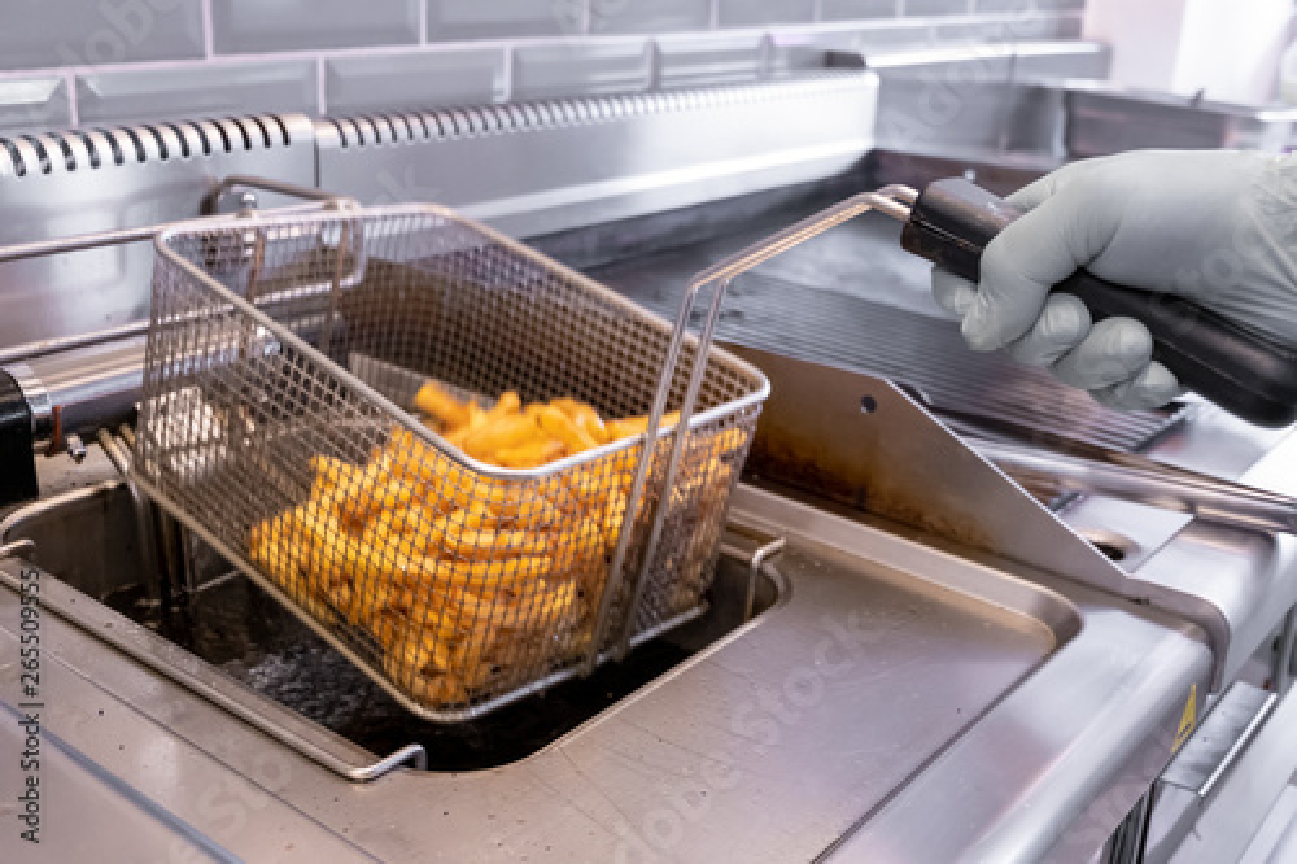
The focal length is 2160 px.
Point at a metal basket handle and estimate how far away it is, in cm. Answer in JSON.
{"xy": [696, 377], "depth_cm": 98.5}
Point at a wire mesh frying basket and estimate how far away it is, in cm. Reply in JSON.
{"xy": [395, 486], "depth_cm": 93.7}
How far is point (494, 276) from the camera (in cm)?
121.1
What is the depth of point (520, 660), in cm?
97.6
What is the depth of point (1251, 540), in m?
1.14
